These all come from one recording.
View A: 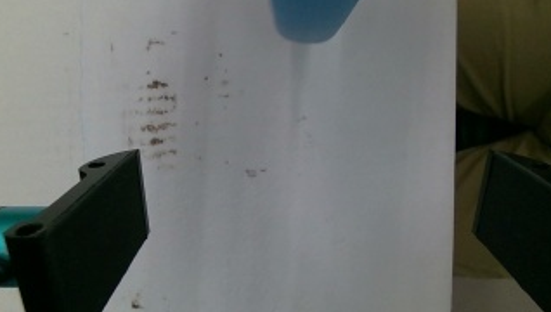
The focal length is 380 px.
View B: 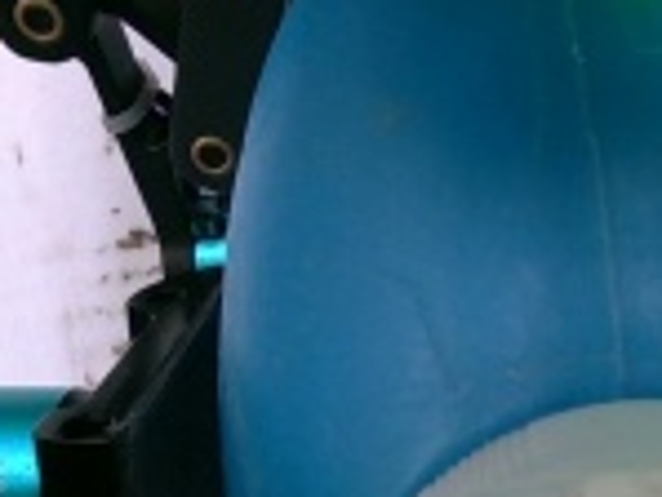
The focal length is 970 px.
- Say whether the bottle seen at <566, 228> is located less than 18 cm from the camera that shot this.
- Yep.
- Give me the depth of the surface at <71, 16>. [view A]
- Around 30.0 cm.
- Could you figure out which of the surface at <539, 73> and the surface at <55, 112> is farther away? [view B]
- The surface at <55, 112>.
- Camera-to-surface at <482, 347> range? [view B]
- Around 7.6 cm.
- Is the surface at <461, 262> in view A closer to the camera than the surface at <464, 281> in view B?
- Nope.
